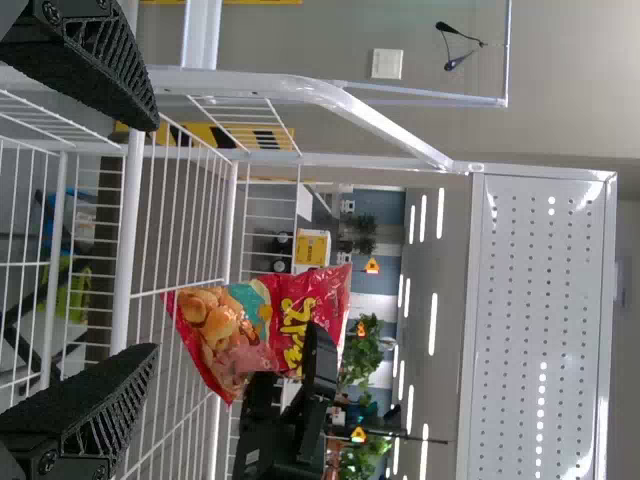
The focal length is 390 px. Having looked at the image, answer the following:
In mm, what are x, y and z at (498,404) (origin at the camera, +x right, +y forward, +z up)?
(243, 529, -229)

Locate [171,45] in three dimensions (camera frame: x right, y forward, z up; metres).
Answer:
(-0.639, 1.687, 0.826)

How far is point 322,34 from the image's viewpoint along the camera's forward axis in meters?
1.63

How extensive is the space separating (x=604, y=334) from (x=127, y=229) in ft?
1.94

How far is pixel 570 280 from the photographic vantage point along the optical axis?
52.7 centimetres

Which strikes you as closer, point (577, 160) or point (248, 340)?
point (248, 340)

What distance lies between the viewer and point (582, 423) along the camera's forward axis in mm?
520

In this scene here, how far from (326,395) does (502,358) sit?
12.31 inches

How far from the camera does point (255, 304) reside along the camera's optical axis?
0.46 metres

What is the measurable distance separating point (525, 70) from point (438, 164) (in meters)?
1.31

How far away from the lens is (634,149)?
4.772ft

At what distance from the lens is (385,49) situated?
1.58 m

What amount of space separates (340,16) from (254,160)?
4.367 ft

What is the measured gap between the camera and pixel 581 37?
1.50m

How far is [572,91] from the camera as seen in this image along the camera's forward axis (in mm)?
1492

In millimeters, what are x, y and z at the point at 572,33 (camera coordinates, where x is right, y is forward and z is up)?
(982, 1508, 787)

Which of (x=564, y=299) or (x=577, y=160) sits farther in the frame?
(x=577, y=160)

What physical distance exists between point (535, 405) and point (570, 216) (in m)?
0.26

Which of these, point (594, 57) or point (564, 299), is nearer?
point (564, 299)

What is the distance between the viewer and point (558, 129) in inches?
58.68

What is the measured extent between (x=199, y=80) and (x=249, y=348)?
0.28 meters
